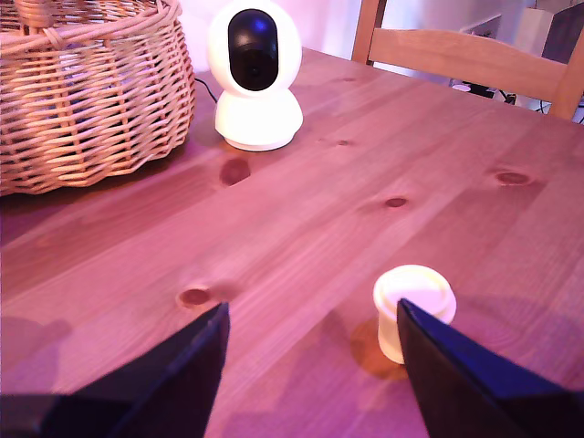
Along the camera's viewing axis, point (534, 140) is 39.8 cm out.
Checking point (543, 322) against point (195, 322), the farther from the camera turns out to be point (543, 322).
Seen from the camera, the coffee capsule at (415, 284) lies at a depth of 19.2 cm.
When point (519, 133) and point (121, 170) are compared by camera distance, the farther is point (519, 133).
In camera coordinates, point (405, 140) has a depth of 40.1 cm.
